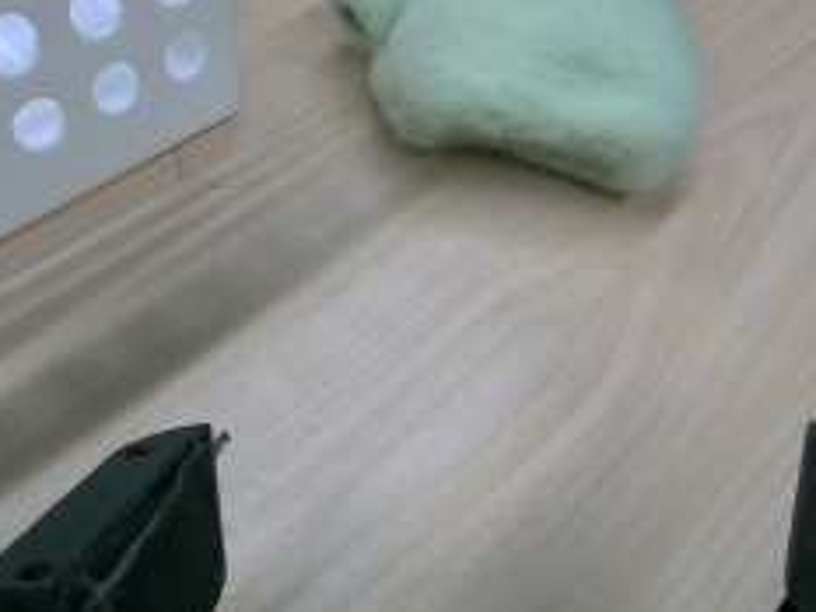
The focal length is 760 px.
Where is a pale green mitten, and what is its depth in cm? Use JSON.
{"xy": [544, 75], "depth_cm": 15.4}
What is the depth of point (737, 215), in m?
0.17
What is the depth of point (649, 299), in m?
0.16
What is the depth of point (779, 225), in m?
0.18
